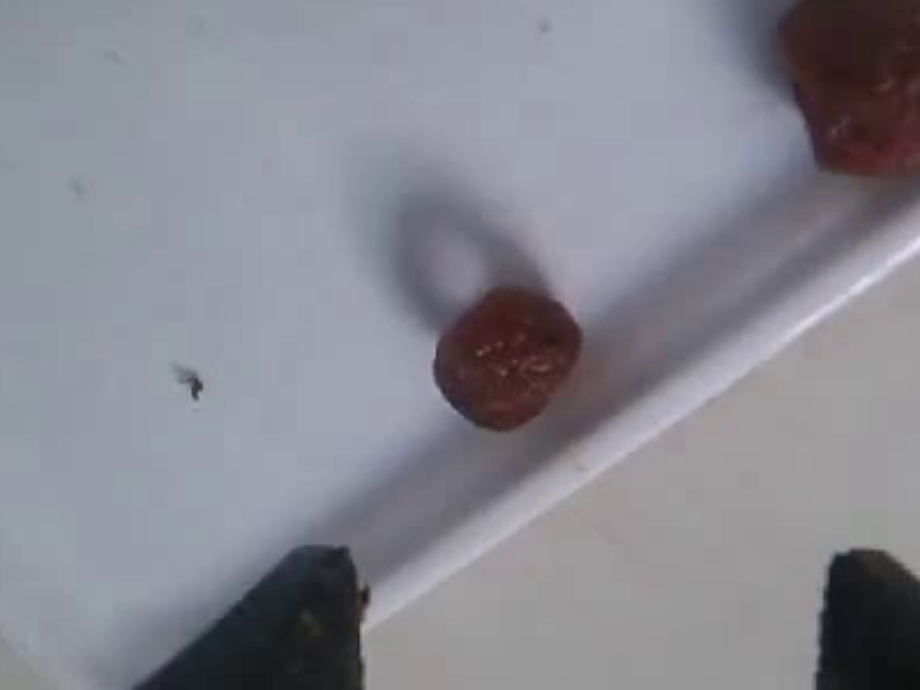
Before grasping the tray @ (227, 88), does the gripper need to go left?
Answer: yes
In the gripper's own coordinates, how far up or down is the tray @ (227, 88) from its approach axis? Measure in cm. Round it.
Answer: up by 4 cm
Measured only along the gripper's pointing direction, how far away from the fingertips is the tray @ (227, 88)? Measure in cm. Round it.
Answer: roughly 8 cm
